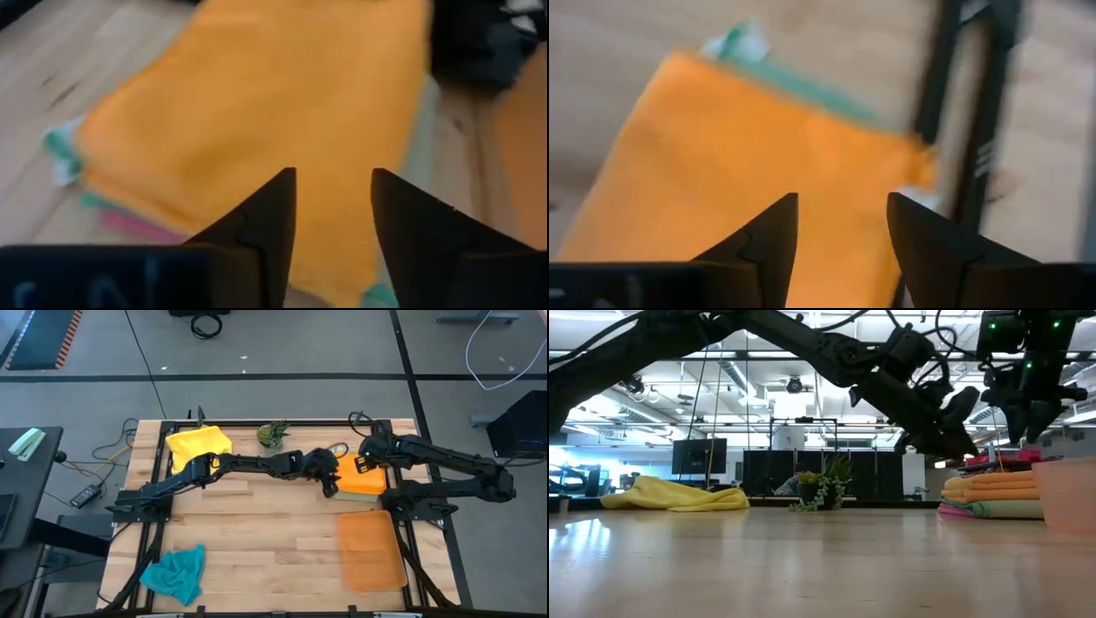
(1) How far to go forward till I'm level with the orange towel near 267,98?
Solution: Around 86 millimeters
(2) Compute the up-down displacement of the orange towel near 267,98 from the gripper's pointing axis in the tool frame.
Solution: 9 millimeters up
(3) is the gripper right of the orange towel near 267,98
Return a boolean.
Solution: True
